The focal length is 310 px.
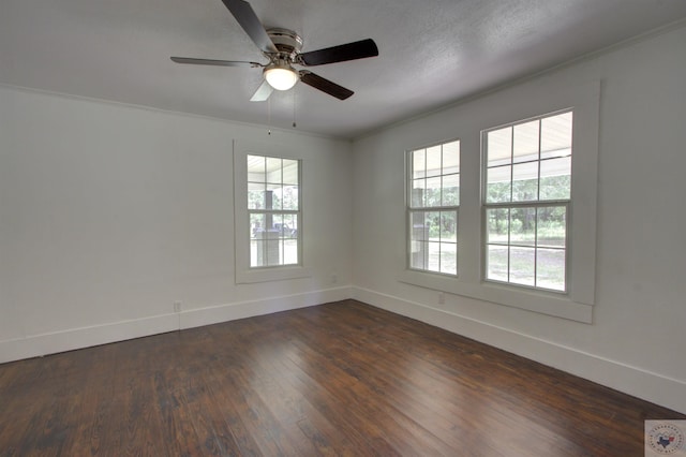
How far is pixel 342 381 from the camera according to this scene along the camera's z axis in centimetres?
259

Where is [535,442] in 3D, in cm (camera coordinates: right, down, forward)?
(115, 128, 188)

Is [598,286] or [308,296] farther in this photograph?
[308,296]

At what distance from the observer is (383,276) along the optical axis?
4750 millimetres

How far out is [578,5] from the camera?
1.94 m

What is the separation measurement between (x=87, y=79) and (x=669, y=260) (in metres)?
4.99

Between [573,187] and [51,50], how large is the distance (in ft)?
14.2

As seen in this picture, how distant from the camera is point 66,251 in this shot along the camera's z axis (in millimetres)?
3260

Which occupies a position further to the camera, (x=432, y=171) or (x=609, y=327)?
(x=432, y=171)

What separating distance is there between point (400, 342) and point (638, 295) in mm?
2047

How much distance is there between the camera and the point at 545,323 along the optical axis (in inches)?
114

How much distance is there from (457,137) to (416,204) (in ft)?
3.35

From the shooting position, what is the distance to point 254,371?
2.77 meters

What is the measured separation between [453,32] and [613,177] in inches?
66.8

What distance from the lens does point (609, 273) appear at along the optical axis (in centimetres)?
251

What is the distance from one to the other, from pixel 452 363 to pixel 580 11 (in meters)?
2.83

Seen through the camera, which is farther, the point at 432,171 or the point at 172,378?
the point at 432,171

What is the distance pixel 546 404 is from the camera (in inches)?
88.7

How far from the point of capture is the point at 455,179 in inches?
147

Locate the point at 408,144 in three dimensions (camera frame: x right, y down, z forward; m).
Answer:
(0.90, -1.14, 4.25)

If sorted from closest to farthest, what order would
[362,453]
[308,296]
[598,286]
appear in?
1. [362,453]
2. [598,286]
3. [308,296]

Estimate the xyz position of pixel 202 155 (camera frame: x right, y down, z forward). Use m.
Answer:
(-1.79, -0.93, 3.98)

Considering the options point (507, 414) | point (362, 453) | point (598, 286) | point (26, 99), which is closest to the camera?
point (362, 453)
